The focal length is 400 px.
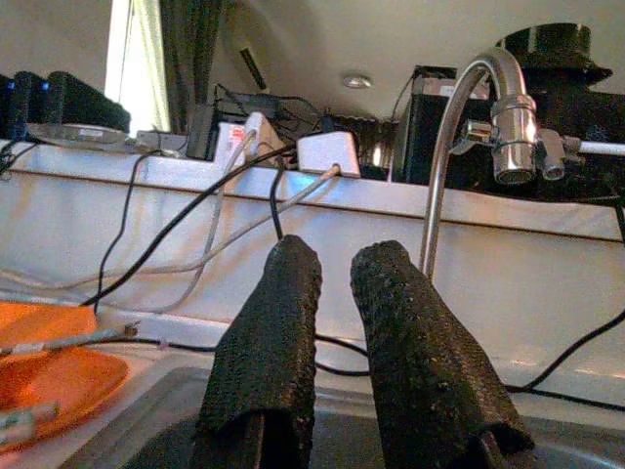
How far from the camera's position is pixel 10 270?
1.656ft

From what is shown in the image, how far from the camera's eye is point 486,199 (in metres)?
0.445

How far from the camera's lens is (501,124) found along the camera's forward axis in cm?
25.4

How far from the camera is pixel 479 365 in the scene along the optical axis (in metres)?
0.064

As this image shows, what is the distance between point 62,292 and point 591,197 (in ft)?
2.161

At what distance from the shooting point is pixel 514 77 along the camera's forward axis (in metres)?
0.275

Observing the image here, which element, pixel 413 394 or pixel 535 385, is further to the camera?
pixel 535 385

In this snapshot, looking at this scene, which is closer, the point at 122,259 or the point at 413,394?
the point at 413,394

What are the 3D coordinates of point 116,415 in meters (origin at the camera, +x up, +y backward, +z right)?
(-0.157, -0.326, -0.162)

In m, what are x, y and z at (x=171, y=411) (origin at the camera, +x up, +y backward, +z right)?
(-0.164, -0.349, -0.125)

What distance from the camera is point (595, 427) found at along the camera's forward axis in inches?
15.56

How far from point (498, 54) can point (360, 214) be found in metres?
0.230

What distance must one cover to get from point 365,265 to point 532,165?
20.4 centimetres

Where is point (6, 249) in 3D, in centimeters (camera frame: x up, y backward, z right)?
(-2.9, -50.8, -39.6)

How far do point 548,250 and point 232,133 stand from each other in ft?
1.394

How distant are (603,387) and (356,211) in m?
0.351

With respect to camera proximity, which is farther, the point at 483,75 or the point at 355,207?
the point at 355,207

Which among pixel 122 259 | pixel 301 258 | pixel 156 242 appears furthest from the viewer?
pixel 122 259

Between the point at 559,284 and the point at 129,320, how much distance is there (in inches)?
20.66

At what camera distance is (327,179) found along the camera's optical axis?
0.424 m

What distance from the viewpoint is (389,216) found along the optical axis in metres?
0.477

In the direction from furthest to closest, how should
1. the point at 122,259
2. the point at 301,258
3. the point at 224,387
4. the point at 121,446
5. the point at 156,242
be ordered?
the point at 122,259 → the point at 156,242 → the point at 121,446 → the point at 301,258 → the point at 224,387

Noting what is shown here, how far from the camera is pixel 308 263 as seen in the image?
0.090 metres
